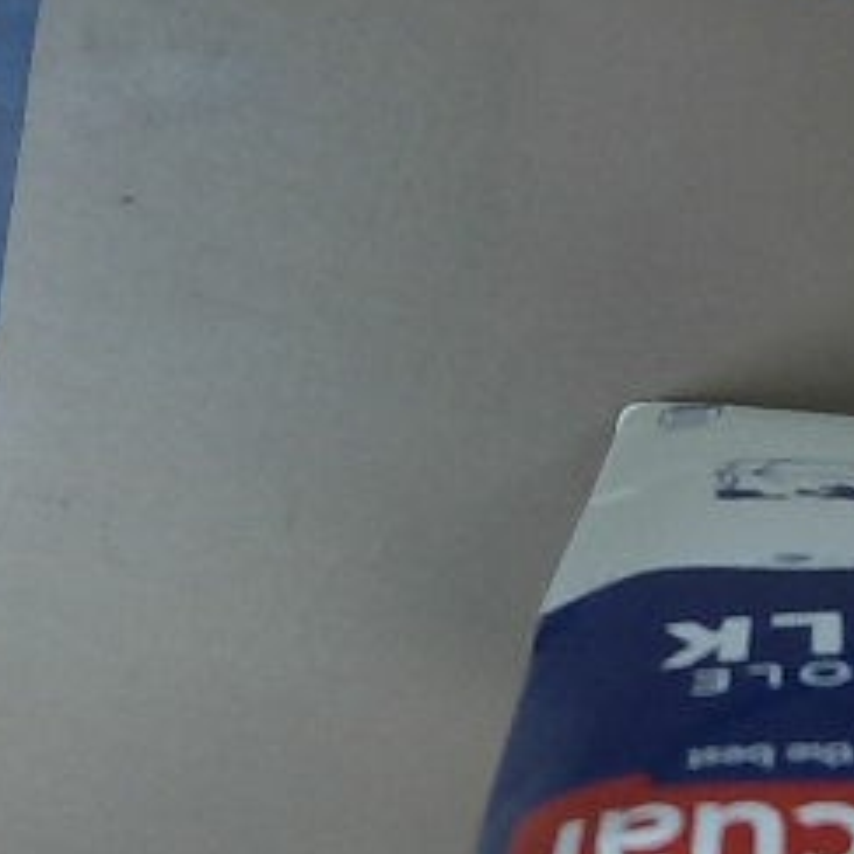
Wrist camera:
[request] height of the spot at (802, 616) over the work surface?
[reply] 12.3 cm.
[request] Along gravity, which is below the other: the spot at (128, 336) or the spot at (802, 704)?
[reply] The spot at (128, 336).
